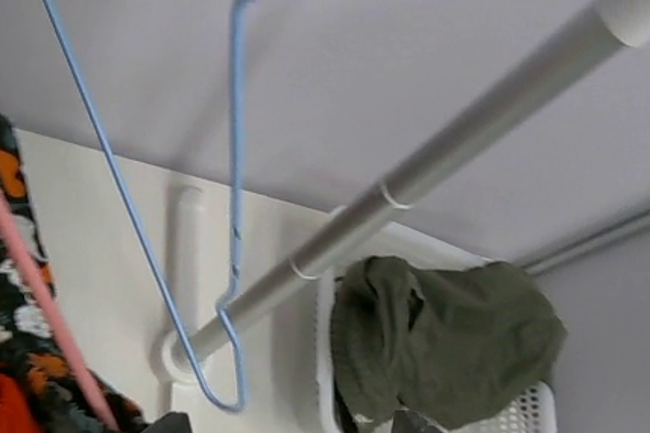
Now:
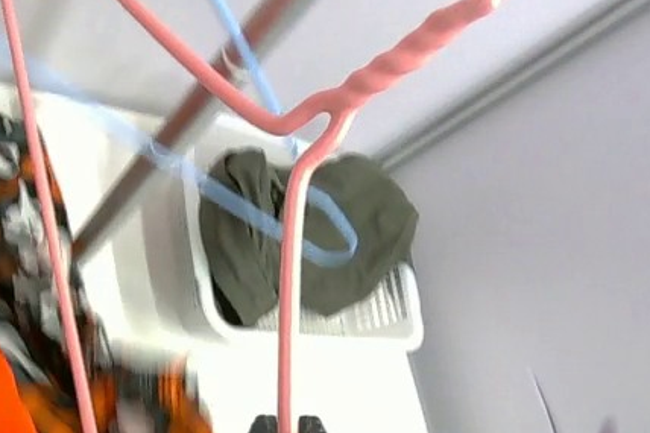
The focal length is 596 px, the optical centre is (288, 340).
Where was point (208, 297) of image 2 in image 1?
[328, 403]
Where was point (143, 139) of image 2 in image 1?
[287, 234]
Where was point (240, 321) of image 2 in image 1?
[357, 431]
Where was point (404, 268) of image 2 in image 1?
[543, 389]
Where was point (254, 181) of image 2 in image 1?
[393, 290]
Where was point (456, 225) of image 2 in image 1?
[607, 345]
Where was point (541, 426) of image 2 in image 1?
out of view
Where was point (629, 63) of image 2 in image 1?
out of view
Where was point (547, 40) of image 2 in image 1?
out of view
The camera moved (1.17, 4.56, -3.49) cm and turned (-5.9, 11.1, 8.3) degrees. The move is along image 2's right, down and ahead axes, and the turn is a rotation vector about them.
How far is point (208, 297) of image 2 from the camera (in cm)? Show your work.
Match in image 1: (328, 403)
Lens distortion: small
With the camera's turn undone = (328, 403) rotated by (5.9, -11.1, -8.3) degrees = (217, 344)
Parallax in y = 344 - 297 = 47 px
Pixels from centre = 344 - 340 = 4 px
Depth = (focal length * move down - pixels from centre * move ahead) / parallax = (596 * 4.56 - 4 * (-3.49)) / 47 = (2717.76 - (-13.96)) / 47 = 2731.72 / 47 = 58.1 cm
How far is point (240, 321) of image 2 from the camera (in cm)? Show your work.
Match in image 1: (357, 431)
Lens distortion: small
With the camera's turn undone = (357, 431) rotated by (5.9, -11.1, -8.3) degrees = (249, 366)
Parallax in y = 366 - 321 = 45 px
Pixels from centre = 366 - 340 = 26 px
Depth = (focal length * move down - pixels from centre * move ahead) / parallax = (596 * 4.56 - 26 * (-3.49)) / 45 = (2717.76 - (-90.74)) / 45 = 2808.5 / 45 = 62.4 cm
